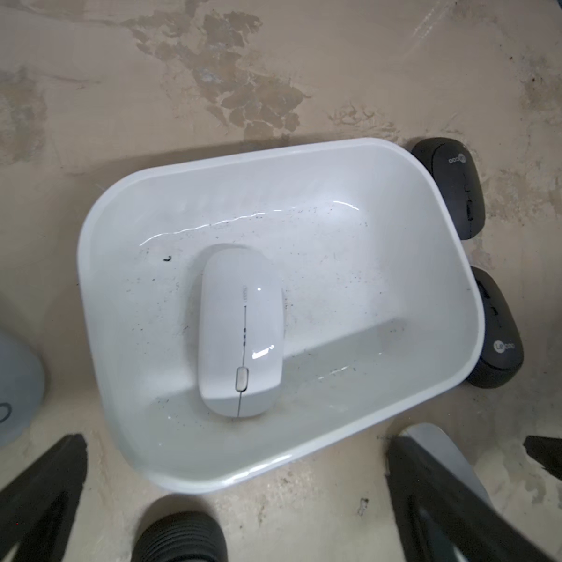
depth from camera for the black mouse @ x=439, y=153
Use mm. 294 mm, roughly.
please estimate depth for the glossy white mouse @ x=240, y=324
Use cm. Approximately 20.1 cm.
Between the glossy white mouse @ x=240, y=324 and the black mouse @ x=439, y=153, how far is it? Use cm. roughly 24.9 cm
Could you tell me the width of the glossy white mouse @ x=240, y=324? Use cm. It measures about 5.5 cm.
